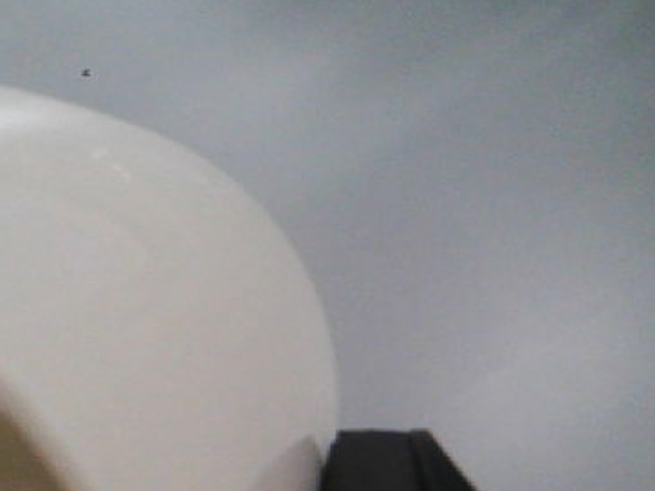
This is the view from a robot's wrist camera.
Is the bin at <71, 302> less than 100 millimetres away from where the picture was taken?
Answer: Nope
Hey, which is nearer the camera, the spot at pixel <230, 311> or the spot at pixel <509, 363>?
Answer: The spot at pixel <230, 311>
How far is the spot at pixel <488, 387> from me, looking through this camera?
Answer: 1193 millimetres
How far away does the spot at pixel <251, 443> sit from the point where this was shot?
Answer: 130 millimetres
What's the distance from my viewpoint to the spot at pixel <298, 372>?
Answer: 175 millimetres
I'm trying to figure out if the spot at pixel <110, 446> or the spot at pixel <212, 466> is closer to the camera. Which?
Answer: The spot at pixel <212, 466>
